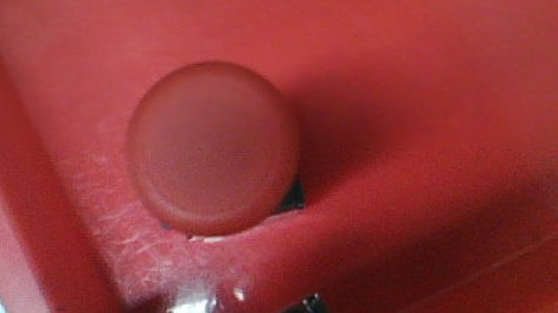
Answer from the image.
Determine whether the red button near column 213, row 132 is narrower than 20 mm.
Nope.
